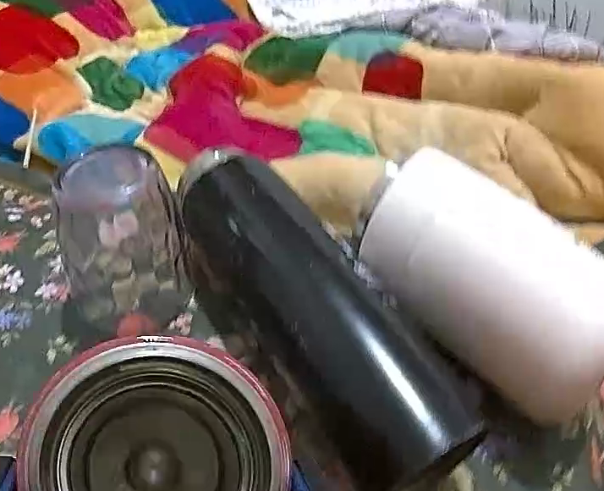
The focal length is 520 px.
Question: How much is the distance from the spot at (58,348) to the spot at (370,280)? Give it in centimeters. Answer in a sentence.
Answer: The actual distance between the spot at (58,348) and the spot at (370,280) is close to 17.0 cm.

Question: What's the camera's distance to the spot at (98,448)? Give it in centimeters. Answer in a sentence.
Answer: Along the camera's viewing axis, the spot at (98,448) is 9.5 cm out.

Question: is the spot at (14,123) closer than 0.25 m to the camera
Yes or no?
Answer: no

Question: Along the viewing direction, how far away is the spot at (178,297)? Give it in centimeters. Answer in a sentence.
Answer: In this image, the depth of the spot at (178,297) is roughly 28.6 cm.

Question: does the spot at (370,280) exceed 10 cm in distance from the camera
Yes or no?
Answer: yes

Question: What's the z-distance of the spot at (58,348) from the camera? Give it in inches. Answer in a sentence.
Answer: The camera sees the spot at (58,348) at a depth of 10.3 in.

